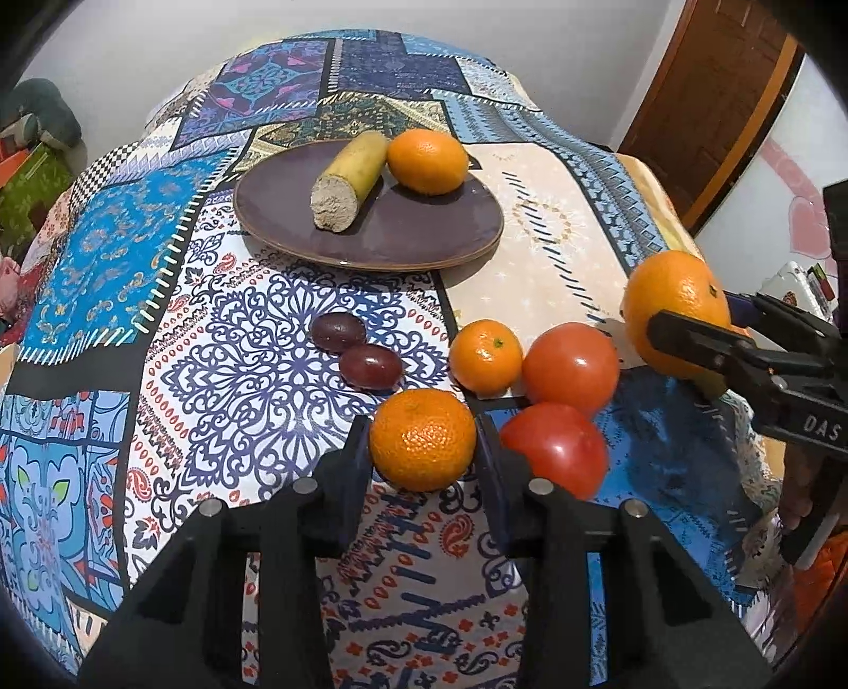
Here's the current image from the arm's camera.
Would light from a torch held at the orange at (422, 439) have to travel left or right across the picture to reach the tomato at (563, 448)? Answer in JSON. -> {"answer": "right"}
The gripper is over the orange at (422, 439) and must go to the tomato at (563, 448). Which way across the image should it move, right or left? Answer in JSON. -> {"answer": "right"}
